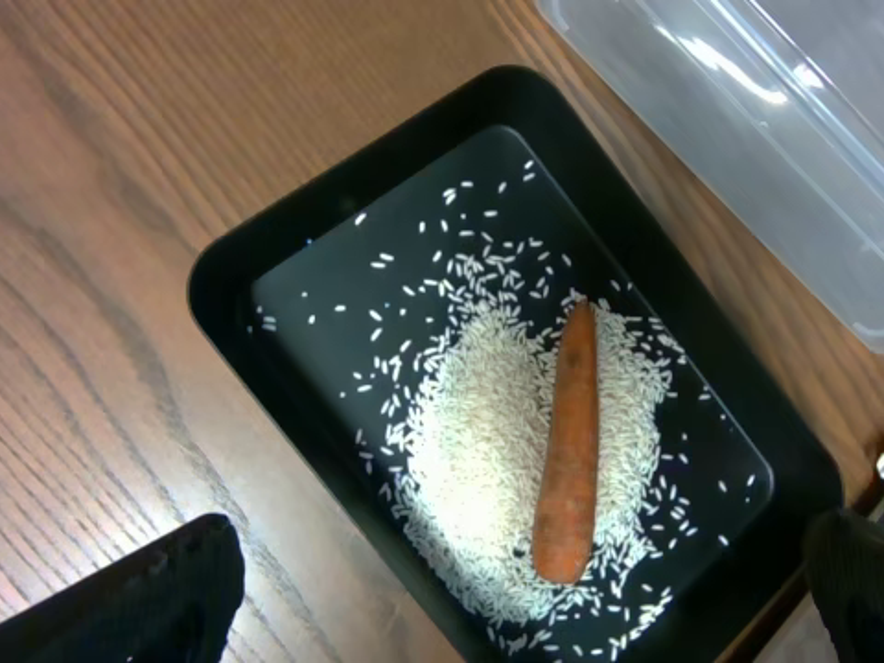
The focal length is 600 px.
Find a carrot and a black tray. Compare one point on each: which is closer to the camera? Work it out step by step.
Carrot: at (562, 531), depth ≈ 26.2 cm
Black tray: at (501, 131), depth ≈ 30.6 cm
Depths: 26.2 < 30.6
Closer to the camera: carrot
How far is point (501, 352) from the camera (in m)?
0.292
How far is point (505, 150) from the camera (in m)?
0.305
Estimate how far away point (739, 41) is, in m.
0.237
